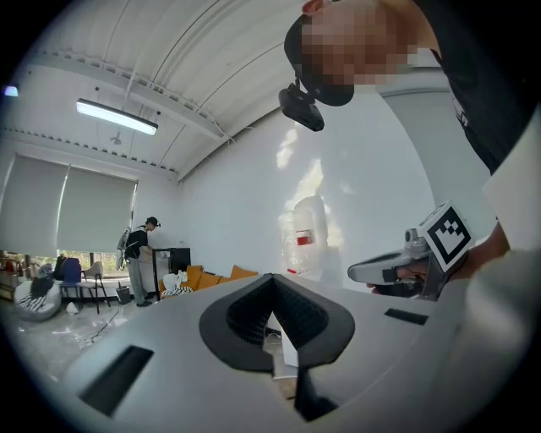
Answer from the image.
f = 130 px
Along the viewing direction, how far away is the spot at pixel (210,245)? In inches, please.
74.7 inches

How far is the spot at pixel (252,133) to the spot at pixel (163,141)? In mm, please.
1655 millimetres

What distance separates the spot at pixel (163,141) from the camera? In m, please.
1.705 metres

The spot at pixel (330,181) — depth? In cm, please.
104.8 centimetres

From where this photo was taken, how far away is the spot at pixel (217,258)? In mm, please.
1768 millimetres

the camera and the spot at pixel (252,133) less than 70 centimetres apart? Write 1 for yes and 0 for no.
0

